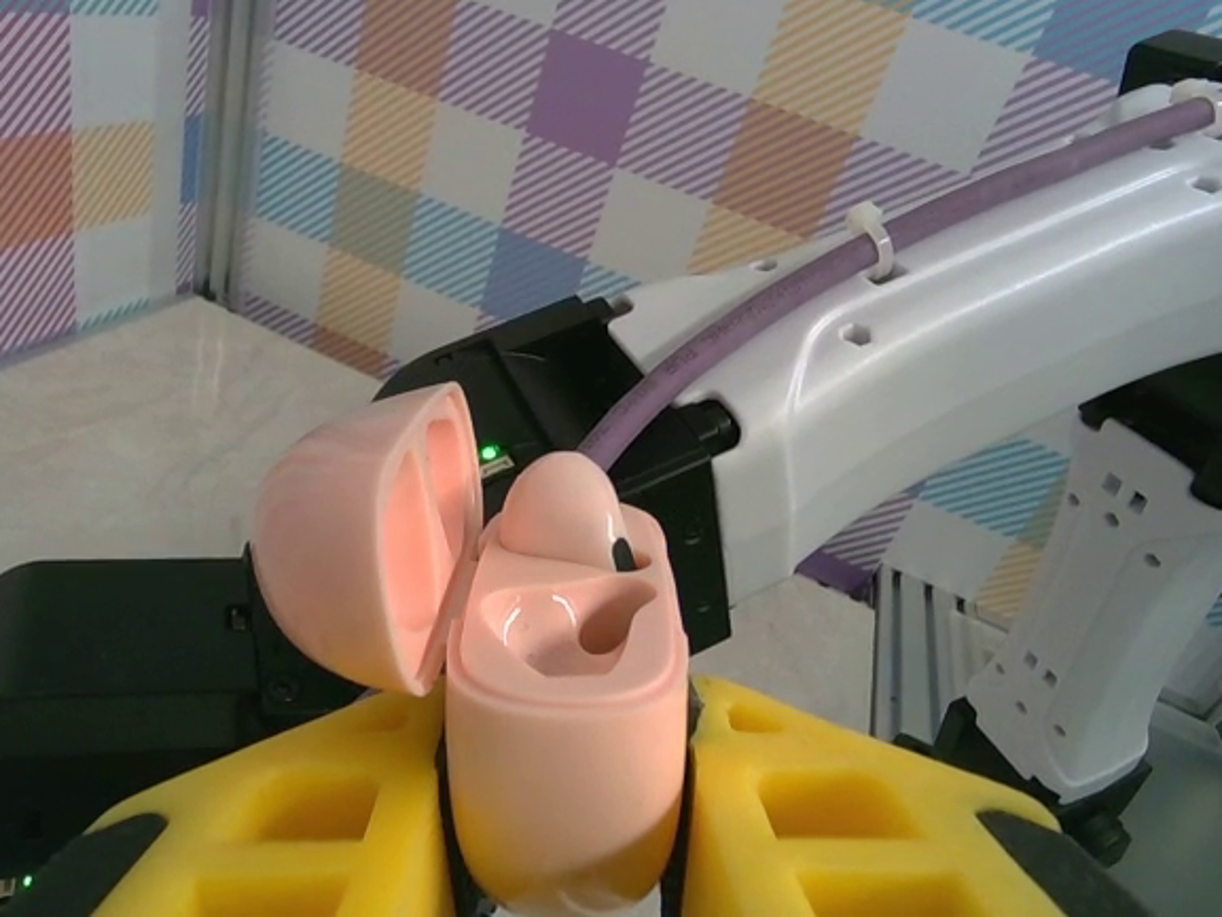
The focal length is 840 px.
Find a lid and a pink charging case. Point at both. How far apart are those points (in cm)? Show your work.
Lid: pixel (369, 515), depth ~ 6.3 cm
Pink charging case: pixel (562, 646), depth ~ 7.7 cm
Offset in the image plane ~ 2.0 cm
Depth offset = 7.7 - 6.3 = 1.4 cm
Straight-line distance = sqrt(offset in the image plane**2 + depth offset**2) = sqrt(2.0**2 + 1.4**2) = 2.4 cm
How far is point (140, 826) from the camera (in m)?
0.062
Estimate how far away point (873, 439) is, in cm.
17.7
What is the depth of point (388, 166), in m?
0.792
